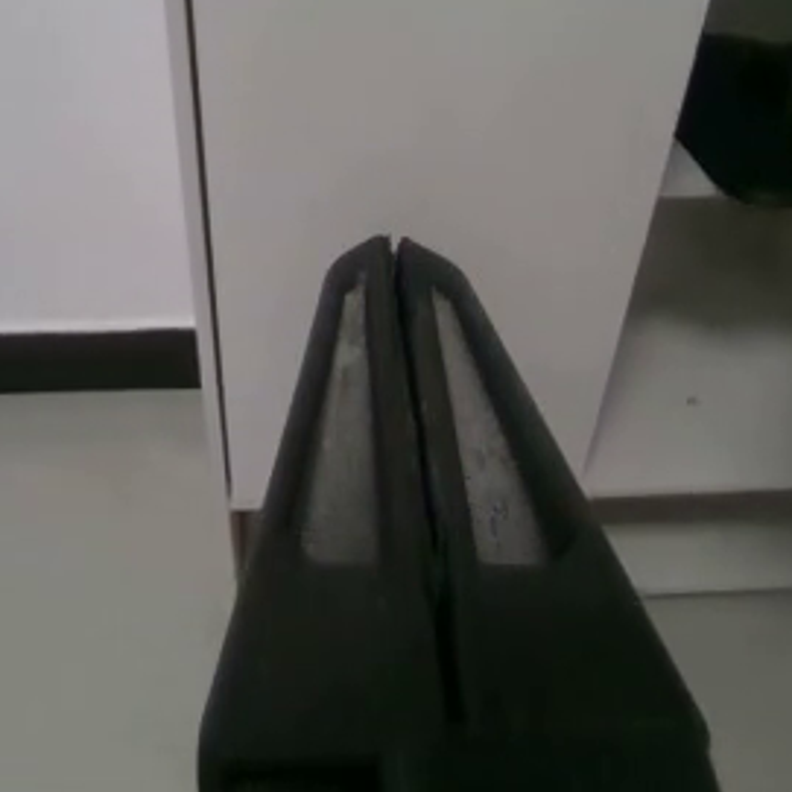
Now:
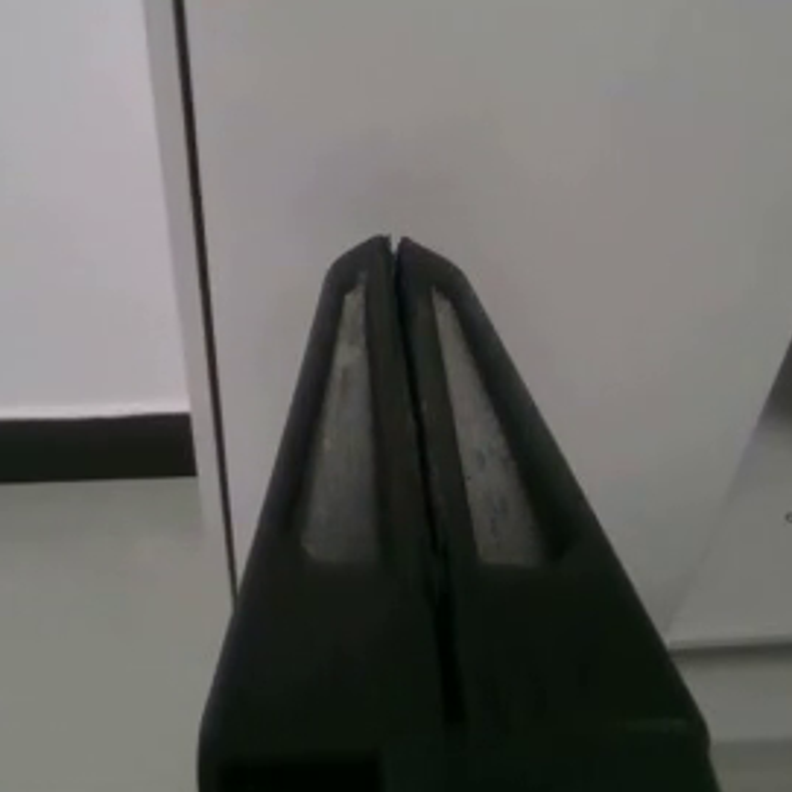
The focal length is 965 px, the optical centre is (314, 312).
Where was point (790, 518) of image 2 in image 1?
[690, 398]
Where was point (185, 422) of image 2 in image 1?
[191, 342]
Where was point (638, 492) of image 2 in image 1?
[545, 340]
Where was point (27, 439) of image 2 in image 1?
[49, 349]
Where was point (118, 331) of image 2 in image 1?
[129, 251]
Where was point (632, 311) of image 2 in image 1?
[527, 181]
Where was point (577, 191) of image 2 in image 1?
[479, 82]
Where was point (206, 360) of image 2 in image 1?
[208, 213]
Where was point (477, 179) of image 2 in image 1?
[406, 72]
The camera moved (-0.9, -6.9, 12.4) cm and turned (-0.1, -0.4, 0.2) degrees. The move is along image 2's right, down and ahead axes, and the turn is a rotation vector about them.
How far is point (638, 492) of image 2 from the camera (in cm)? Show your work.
Match in image 1: (545, 340)
Lens distortion: small
With the camera's turn undone = (545, 340) rotated by (0.1, 0.4, -0.2) degrees = (552, 338)
Disparity in y = 338 − 492 = -154 px
Pixels from centre = 338 − 312 = 26 px
Depth = (focal length × move down − pixels from centre × move ahead) ÷ disparity = (965 × (-6.9) − 26 × 12.4) ÷ (-154) = (-6658.5 − 322.4) ÷ (-154) = -6980.9 ÷ (-154) = 45.3 cm
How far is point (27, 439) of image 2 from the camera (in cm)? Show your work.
Match in image 1: (49, 349)
Lens distortion: small
With the camera's turn undone = (49, 349) rotated by (0.1, 0.4, -0.2) degrees = (56, 348)
Disparity in y = 348 − 439 = -91 px
Pixels from centre = 348 − 312 = 36 px
Depth = (focal length × move down − pixels from centre × move ahead) ÷ disparity = (965 × (-6.9) − 36 × 12.4) ÷ (-91) = (-6658.5 − 446.4) ÷ (-91) = -7104.9 ÷ (-91) = 78.1 cm
